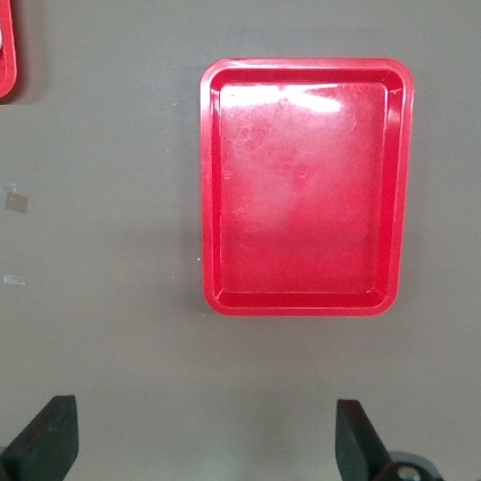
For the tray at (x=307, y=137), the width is 26.2 centimeters.
